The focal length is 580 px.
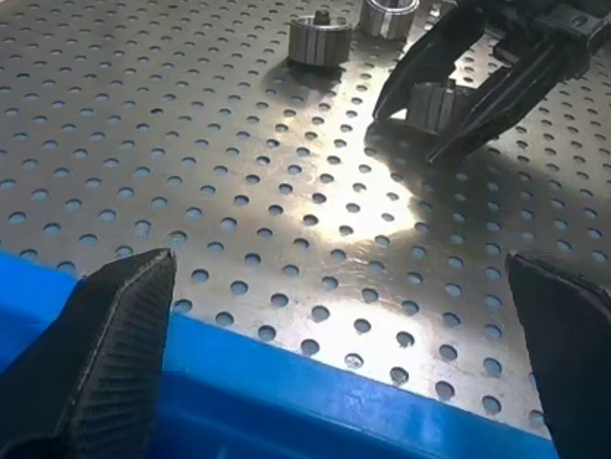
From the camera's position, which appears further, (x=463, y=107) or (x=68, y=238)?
(x=463, y=107)

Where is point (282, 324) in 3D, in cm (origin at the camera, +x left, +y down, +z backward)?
(0.8, 3.2, -19.0)

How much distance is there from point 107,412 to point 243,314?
0.122 metres

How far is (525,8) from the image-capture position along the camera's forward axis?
0.260 m

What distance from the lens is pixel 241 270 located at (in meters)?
0.205

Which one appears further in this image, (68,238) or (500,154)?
(500,154)

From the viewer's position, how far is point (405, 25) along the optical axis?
1.235 ft

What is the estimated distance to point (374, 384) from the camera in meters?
0.120

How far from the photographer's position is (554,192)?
26.7 cm

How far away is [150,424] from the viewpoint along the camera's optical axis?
0.086m

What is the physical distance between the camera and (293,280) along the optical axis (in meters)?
0.205

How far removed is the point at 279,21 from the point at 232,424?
0.306 m

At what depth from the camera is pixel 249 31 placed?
1.160 feet

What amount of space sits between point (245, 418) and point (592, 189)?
0.222 meters

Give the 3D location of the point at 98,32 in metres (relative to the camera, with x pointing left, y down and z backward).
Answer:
(0.122, -0.115, -0.327)

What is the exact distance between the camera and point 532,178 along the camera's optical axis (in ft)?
0.893

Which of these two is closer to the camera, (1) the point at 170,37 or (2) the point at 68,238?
(2) the point at 68,238

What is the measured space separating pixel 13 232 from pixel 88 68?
0.419 ft

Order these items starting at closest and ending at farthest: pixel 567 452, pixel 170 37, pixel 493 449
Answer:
pixel 567 452
pixel 493 449
pixel 170 37

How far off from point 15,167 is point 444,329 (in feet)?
0.589

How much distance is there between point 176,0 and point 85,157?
0.594ft

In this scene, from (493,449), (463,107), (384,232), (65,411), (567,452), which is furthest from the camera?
(463,107)

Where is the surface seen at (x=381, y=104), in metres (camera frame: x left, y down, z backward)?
(-0.038, -0.063, -0.294)
